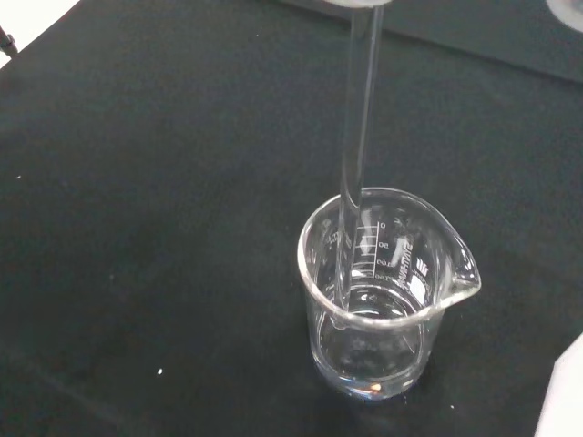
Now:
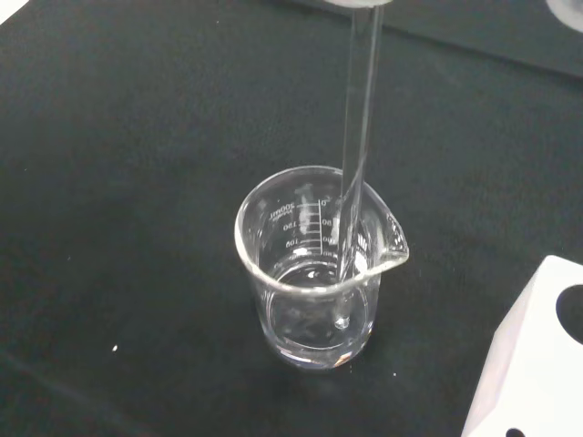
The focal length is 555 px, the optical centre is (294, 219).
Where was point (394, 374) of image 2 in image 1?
[452, 407]
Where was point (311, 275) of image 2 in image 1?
[363, 298]
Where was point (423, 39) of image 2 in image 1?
[467, 54]
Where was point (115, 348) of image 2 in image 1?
[160, 371]
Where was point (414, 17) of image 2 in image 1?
[458, 32]
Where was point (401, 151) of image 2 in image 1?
[449, 170]
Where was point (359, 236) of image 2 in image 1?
[418, 260]
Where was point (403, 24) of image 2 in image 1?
[446, 38]
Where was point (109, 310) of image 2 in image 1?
[153, 331]
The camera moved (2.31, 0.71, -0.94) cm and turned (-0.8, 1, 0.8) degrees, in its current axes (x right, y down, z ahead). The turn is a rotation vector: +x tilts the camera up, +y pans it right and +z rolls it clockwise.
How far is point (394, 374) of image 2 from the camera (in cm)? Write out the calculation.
Match in image 1: (452, 407)
Lens distortion: small
Without the rotation = (452, 407) rotated by (0.8, -1, -0.8) degrees = (443, 395)
Disparity in x = 443 - 394 = 49 px
Pixels from centre = 443 - 294 = 149 px
Depth = (focal length * move right - pixels from centre * move ahead) / disparity = (555 * 2.31 - 149 * (-0.94)) / 49 = (1282.05 - (-140.06)) / 49 = 1422.11 / 49 = 29.0 cm
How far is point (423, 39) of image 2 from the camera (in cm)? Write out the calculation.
Match in image 1: (467, 54)
Lens distortion: small
Without the rotation = (467, 54) rotated by (0.8, -1, -0.8) degrees = (455, 44)
Disparity in x = 455 - 423 = 32 px
Pixels from centre = 455 - 294 = 161 px
Depth = (focal length * move right - pixels from centre * move ahead) / disparity = (555 * 2.31 - 161 * (-0.94)) / 32 = (1282.05 - (-151.34)) / 32 = 1433.39 / 32 = 44.8 cm
